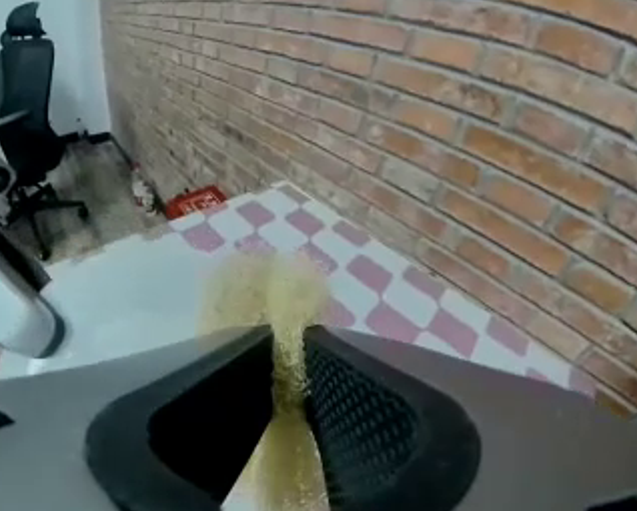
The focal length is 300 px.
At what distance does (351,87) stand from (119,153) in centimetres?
238.0

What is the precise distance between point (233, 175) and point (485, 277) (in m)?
0.790

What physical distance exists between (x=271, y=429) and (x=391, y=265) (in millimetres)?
513

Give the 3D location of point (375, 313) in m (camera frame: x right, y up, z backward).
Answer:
(0.094, -0.097, -0.512)

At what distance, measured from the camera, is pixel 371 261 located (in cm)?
60.3

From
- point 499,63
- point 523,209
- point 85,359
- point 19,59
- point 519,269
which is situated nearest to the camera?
point 85,359

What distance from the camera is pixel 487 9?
1.030 ft

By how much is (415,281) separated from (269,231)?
11.96 inches

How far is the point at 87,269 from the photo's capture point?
0.117 metres

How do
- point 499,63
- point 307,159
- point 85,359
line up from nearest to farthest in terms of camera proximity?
point 85,359, point 499,63, point 307,159

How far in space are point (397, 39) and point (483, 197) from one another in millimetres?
303

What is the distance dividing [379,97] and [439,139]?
13.6 cm

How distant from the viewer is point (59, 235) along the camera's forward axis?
4.601ft

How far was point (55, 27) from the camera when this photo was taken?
136.4 centimetres

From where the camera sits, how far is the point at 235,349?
0.096 metres

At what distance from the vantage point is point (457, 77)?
39.7 cm

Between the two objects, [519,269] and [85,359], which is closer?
[85,359]

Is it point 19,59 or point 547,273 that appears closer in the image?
point 547,273

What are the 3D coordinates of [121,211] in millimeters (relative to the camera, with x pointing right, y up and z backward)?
(-1223, 227, -1641)

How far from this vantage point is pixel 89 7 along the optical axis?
1.424 m

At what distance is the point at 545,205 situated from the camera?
0.402 metres

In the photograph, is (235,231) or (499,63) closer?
(499,63)

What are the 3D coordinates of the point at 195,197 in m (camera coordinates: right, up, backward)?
(-0.437, 0.195, -1.003)
